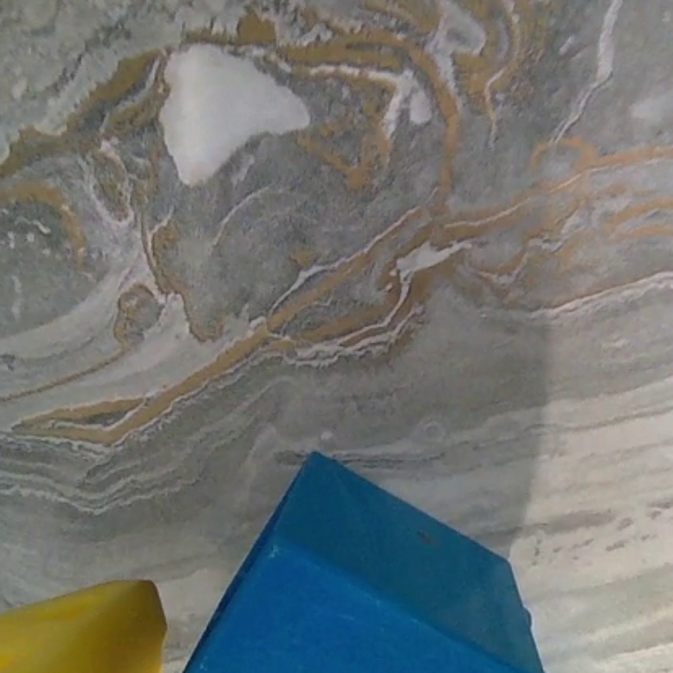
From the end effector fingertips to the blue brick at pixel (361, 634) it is 2.0 cm.
